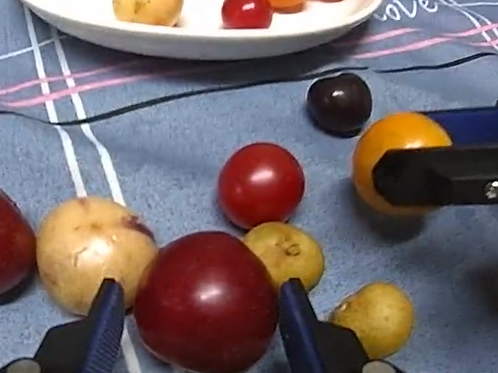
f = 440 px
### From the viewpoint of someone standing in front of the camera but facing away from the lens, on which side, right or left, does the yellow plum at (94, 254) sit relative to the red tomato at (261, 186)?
left

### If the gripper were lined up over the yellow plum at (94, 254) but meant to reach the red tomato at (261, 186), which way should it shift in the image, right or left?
right

